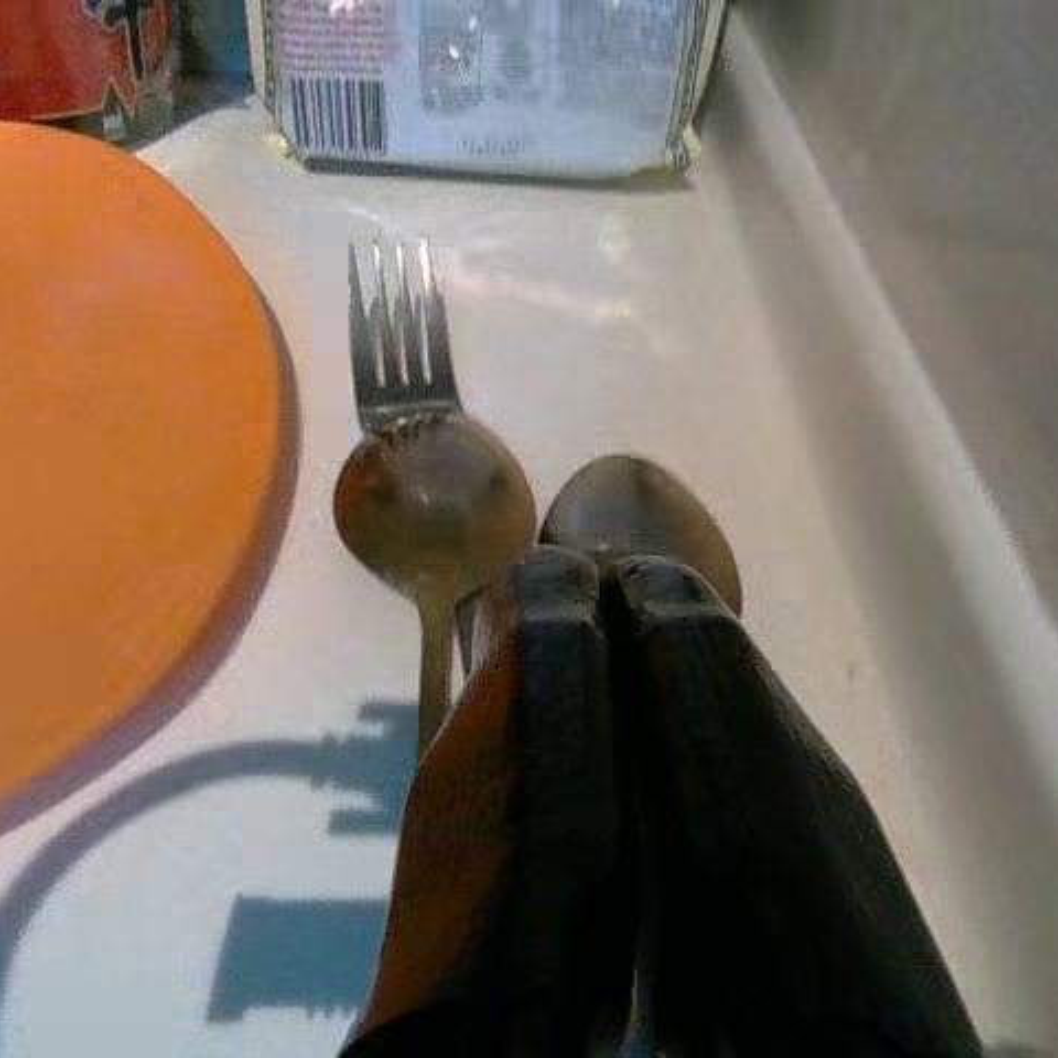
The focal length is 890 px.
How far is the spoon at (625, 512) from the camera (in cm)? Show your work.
Actual size ≈ 4.0 cm
Edges: (563, 489), (730, 551)
Size in pixels = √((730 − 563)² + (551 − 489)²) = 178 px
Distance = focal length × actual size ÷ size in pixels = 890 × 4.0 ÷ 178 = 20.0 cm
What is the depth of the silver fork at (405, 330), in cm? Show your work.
Actual size ≈ 2.7 cm
Edges: (352, 338), (446, 324)
Size in pixels = √((446 − 352)² + (338 − 324)²) = 95 px
Distance = focal length × actual size ÷ size in pixels = 890 × 2.7 ÷ 95 = 25.3 cm
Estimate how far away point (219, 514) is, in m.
0.174
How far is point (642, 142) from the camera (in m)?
0.306
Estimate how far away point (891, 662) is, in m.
0.173
